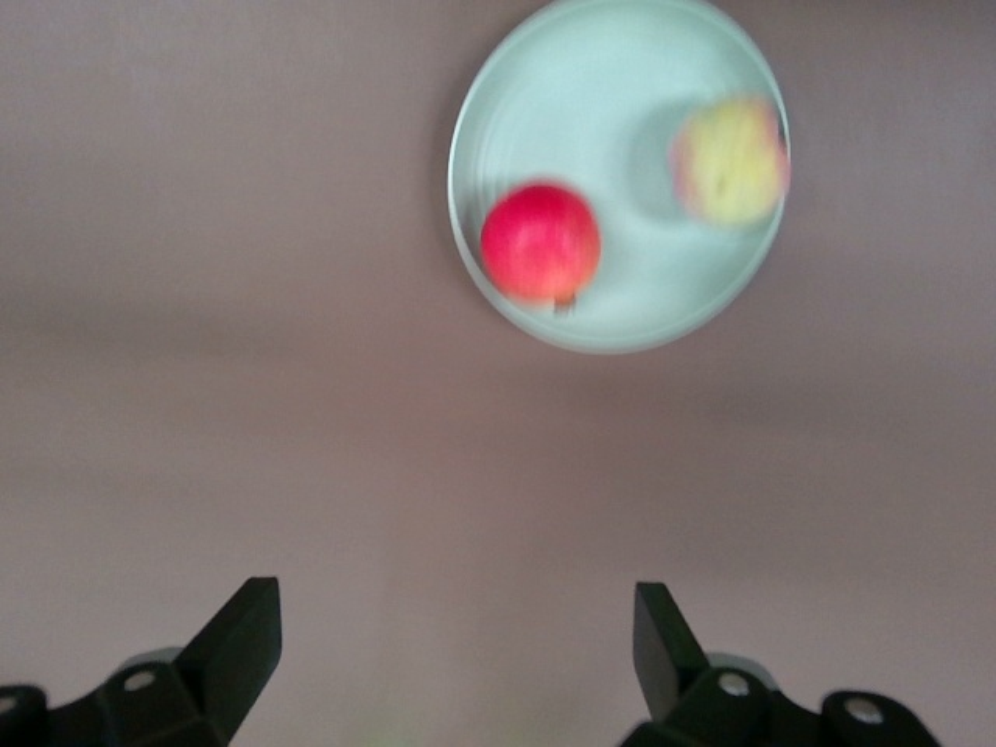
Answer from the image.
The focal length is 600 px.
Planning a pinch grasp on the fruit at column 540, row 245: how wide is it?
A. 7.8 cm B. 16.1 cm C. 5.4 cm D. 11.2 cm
A

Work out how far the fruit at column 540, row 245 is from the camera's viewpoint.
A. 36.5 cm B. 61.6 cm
A

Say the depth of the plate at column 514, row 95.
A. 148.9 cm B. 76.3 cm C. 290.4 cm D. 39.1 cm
D

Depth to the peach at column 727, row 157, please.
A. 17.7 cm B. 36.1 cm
B

